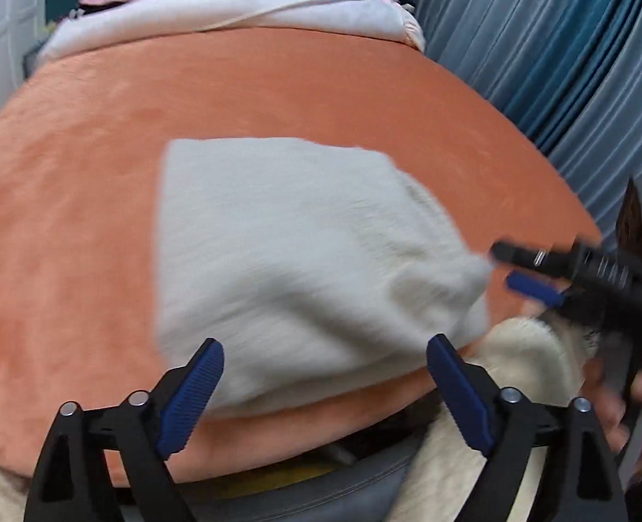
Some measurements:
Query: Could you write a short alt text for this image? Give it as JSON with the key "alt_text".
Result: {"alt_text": "A pale grey cloth lying on an orange covered surface, with black and blue gripper jaws in the foreground."}
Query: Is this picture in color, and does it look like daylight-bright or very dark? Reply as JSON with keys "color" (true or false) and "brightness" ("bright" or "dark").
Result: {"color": true, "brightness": "bright"}
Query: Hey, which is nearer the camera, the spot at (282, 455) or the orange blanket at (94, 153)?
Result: The spot at (282, 455)
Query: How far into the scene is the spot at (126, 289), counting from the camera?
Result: 19.3 centimetres
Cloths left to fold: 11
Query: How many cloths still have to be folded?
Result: There are 11 cloths left to fold.
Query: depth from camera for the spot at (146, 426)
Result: 6.1 centimetres
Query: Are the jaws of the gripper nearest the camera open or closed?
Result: The jaws nearest the camera are open.
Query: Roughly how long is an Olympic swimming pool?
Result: 50 metres
